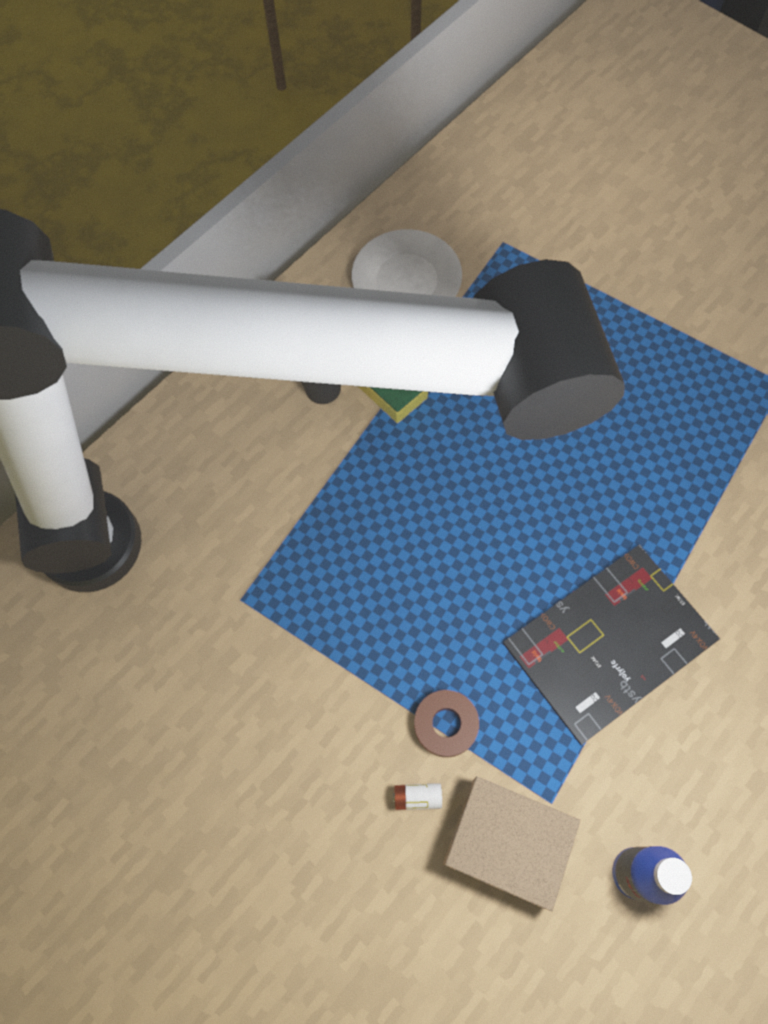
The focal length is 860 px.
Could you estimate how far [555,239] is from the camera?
3.972 ft

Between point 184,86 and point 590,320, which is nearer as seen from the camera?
point 590,320

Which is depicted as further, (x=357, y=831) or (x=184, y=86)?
(x=184, y=86)

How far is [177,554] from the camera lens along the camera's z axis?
1047 millimetres

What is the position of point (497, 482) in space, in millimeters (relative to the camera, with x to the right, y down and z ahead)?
(141, -37, 1073)

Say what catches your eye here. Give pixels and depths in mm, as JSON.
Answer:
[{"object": "bottle", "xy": [651, 874], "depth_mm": 803}]

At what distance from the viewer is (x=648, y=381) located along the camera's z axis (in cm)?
112.2

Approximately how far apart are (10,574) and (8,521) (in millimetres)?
70

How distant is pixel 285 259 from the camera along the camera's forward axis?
1.221 meters

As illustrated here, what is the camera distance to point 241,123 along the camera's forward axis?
93.76 inches

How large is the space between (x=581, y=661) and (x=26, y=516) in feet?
2.061

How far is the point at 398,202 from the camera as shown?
123.9 cm

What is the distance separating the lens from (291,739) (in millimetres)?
965

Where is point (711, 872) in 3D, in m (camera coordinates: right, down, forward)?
(0.344, 0.379, 0.908)

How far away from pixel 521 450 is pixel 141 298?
0.600 m

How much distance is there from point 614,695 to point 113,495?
0.630 meters

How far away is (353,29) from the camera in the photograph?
250.7 centimetres

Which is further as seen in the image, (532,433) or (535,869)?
(535,869)
